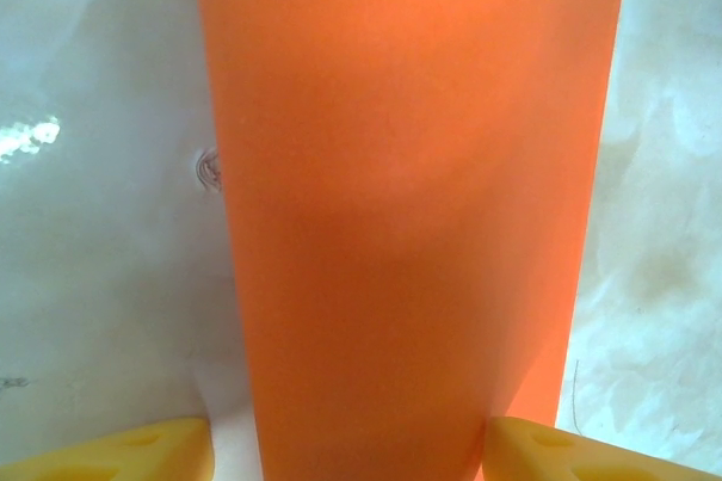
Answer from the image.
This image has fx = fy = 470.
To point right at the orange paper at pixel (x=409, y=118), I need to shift 1.0 centimetres right and 6.0 centimetres up.
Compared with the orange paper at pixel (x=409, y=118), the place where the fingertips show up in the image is lower.
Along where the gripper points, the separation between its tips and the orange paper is 0.9 centimetres.
